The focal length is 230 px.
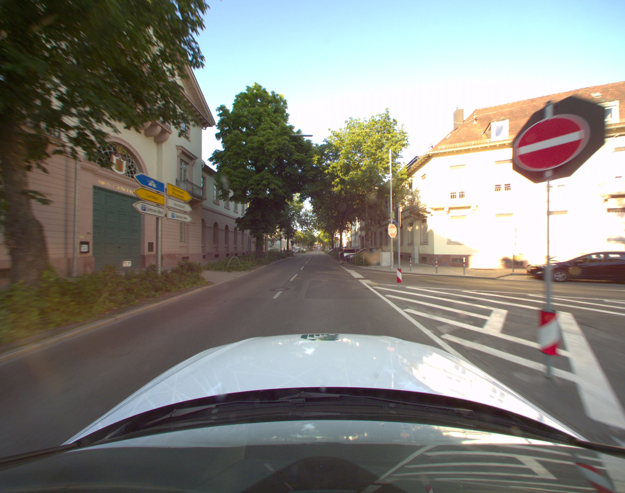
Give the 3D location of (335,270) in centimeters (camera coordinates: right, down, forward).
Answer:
(130, 179, 1689)

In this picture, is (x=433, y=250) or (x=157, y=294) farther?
(x=433, y=250)

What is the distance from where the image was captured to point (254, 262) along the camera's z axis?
68.9 feet

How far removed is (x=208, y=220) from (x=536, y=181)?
27161mm

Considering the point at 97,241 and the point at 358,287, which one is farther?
the point at 97,241

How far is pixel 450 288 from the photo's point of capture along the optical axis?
347 inches

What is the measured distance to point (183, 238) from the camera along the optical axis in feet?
64.0

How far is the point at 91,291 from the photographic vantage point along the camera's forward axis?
210 inches

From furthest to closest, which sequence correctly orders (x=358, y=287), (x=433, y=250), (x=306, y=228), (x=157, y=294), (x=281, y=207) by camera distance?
(x=306, y=228)
(x=281, y=207)
(x=433, y=250)
(x=358, y=287)
(x=157, y=294)

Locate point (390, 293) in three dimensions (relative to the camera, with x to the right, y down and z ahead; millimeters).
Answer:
(2477, 1624, 7898)

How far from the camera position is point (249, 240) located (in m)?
41.6

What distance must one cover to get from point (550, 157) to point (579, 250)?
557 inches

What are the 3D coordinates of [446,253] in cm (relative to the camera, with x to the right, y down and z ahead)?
(950, 60, 1710)

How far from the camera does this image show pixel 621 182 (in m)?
13.2

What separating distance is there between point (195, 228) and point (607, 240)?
28.8 m

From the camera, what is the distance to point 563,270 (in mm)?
11267

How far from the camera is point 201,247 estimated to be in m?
23.2

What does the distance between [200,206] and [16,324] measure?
18.7 metres

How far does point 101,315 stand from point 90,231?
30.1 feet

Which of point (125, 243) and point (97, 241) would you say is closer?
point (97, 241)

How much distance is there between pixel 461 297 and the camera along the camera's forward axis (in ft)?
23.6

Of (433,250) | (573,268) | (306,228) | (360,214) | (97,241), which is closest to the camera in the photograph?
(573,268)

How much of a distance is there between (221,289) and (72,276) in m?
4.35
